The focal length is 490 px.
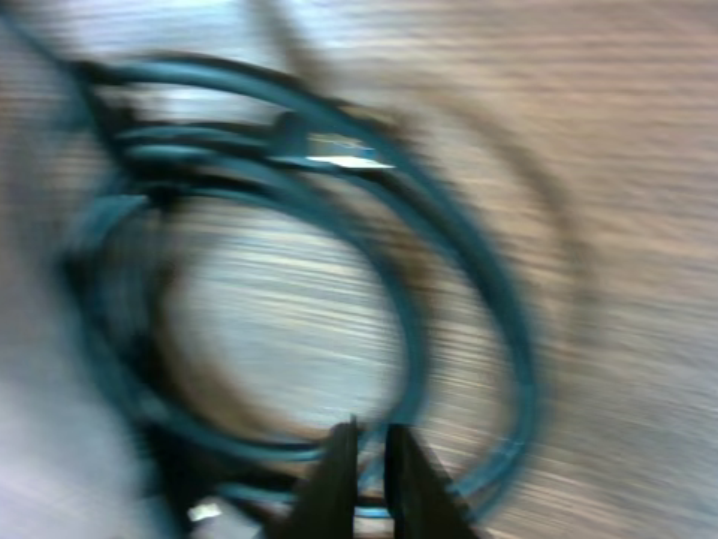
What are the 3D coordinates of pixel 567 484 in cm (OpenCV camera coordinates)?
(5.6, 5.8, 12.8)

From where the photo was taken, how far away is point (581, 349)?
115mm

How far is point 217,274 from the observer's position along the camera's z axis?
15.3 centimetres

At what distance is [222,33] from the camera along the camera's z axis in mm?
126

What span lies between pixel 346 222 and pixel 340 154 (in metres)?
0.02

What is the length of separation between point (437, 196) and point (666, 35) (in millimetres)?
55

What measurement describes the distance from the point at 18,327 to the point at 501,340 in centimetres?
19.6

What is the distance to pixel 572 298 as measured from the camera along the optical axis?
112mm

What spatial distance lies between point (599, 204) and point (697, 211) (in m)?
0.02

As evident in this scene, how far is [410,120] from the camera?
0.374 feet

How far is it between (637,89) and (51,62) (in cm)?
16.4

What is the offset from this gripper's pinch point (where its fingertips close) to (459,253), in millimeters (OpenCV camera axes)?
(21, -38, 24)

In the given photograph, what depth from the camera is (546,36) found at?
97 millimetres

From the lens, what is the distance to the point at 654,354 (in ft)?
0.36

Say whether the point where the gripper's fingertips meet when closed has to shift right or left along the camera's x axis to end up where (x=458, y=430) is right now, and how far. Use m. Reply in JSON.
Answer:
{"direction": "right", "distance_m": 0.025}

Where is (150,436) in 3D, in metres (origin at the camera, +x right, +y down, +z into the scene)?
(-0.079, 0.063, 0.186)

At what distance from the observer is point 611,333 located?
111 mm

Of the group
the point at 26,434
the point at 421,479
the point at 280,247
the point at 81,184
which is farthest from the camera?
the point at 26,434

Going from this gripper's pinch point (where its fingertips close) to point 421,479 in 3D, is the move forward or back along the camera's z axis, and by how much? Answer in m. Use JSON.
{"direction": "back", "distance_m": 0.027}

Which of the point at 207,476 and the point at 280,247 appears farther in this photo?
the point at 207,476

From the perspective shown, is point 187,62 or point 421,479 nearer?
point 421,479

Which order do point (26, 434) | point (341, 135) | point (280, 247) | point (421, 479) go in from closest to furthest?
point (421, 479) → point (341, 135) → point (280, 247) → point (26, 434)

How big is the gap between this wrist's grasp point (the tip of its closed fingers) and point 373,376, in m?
0.05

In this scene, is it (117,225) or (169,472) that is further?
(169,472)

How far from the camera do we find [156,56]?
0.447 ft

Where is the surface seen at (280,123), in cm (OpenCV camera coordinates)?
(-2.0, -3.8, 12.6)

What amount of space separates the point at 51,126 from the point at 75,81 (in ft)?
0.07
